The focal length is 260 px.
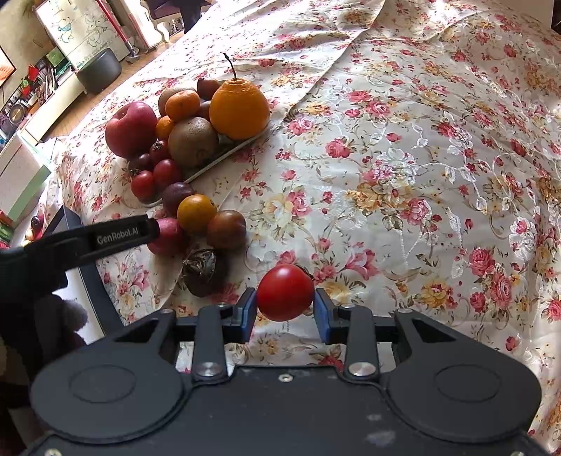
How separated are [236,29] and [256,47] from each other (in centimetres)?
19.4

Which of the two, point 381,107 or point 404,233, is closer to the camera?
point 404,233

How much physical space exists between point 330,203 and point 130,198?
23.7 cm

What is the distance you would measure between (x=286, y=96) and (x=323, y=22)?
24.2cm

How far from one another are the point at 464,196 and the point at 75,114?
2599 mm

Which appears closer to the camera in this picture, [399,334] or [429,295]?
[399,334]

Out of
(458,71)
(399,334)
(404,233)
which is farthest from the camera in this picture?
(458,71)

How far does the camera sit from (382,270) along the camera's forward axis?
18.8cm

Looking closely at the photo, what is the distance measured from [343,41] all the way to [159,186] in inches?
14.11

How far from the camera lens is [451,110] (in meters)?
0.237

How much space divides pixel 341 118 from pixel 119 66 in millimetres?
2415

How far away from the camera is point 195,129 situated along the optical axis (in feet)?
0.813

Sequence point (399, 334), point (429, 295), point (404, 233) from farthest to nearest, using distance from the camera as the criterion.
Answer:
point (404, 233), point (429, 295), point (399, 334)

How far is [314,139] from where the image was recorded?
9.92 inches

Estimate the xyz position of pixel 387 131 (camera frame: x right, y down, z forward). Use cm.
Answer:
(10.0, -10.0, 23.6)

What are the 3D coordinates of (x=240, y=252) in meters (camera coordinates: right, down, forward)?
(-0.041, 0.018, 0.223)

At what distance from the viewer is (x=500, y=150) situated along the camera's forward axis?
0.684 feet

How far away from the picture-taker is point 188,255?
23.3 cm

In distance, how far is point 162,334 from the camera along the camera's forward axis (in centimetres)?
7.0

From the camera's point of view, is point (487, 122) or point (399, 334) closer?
point (399, 334)

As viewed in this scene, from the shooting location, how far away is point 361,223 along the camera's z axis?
8.08 inches

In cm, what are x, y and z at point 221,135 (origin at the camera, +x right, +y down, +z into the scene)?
(-7.2, -10.3, 26.3)

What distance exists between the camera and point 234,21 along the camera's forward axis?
481mm
